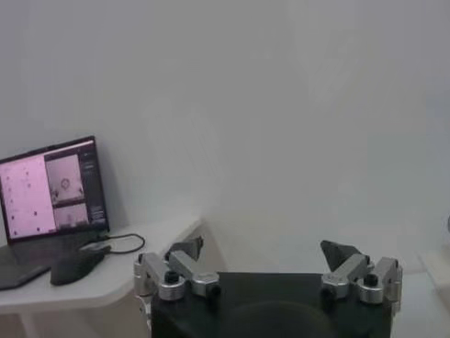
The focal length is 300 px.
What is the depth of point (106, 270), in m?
0.53
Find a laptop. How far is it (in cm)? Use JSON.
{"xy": [49, 178], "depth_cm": 82.7}
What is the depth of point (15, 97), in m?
0.86
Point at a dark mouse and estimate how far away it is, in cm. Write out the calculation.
Pixel: (75, 265)
Edges: (50, 278), (108, 252)
Size in the image = sqrt((108 - 50)**2 + (278 - 252)**2) = 64 px
Actual size ~ 11.1 cm
Depth = focal length * actual size / size in the image = 300 * 11.1 / 64 = 52.0 cm
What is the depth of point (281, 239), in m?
0.73
